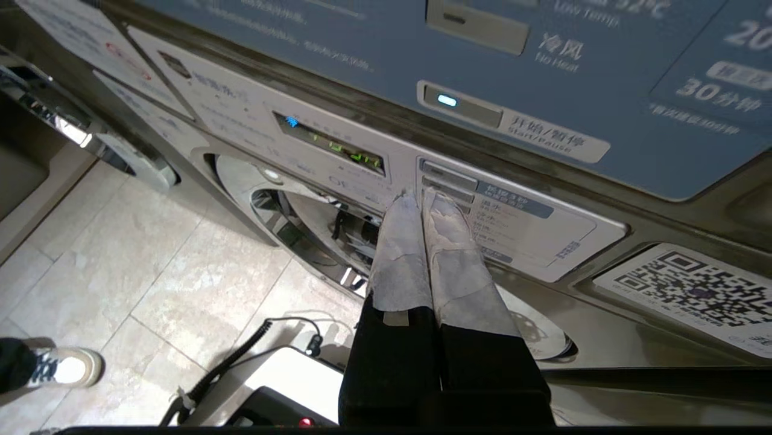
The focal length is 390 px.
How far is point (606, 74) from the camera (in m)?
0.102
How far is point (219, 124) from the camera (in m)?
0.288
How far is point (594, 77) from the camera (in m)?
0.104
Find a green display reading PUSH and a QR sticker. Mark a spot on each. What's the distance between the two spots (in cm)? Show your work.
Green display reading PUSH: pixel (298, 130), depth ≈ 22.7 cm
QR sticker: pixel (703, 292), depth ≈ 19.3 cm
Difference across the image ≈ 22.5 cm
Depth difference = 22.7 − 19.3 = 3.4 cm
Distance = √(difference across the image² + depth difference²) = √(22.5² + 3.4²) = 22.8 cm
